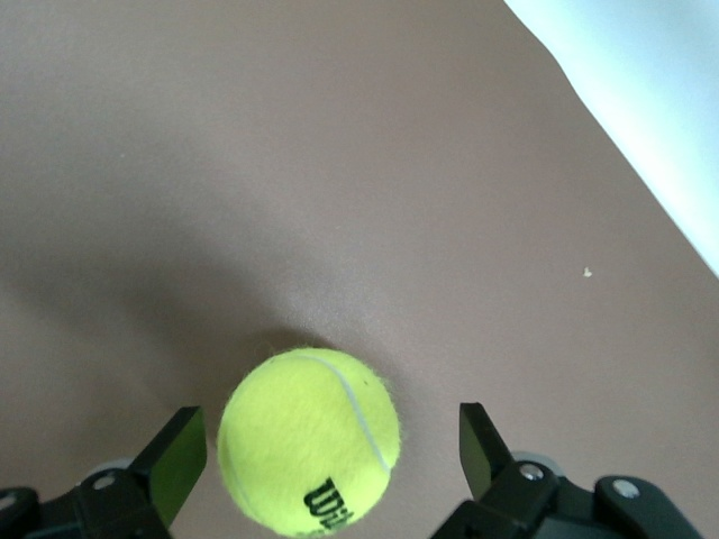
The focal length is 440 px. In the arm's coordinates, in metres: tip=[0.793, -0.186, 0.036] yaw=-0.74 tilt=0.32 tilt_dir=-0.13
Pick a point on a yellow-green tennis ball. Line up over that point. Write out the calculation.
Yellow-green tennis ball: at (309, 439)
Spot straight below the gripper: (333, 429)
Gap right in the image ≈ -0.013 m
Gap up in the image ≈ 0.007 m, after correcting for the viewing angle (in raw pixels, the point is below the landing spot)
Image right, in the arm's axes = (cos(yaw), sin(yaw)) = (cos(-0.74), sin(-0.74)) = (0.738, -0.674)
Image up, in the arm's axes = (-sin(yaw), cos(yaw)) = (0.674, 0.738)
Move = gap right * image right + gap up * image up = -0.013 * (0.738, -0.674) + 0.007 * (0.674, 0.738) = (-0.005, 0.014) m
New position = tip + move = (0.793, -0.186) + (-0.005, 0.014) = (0.788, -0.172) m
Distance to move = sqrt((-0.005)^2 + 0.014^2) = 0.015 m
Lined up already (within 0.02 m)? 0.015 < 0.02, so yes
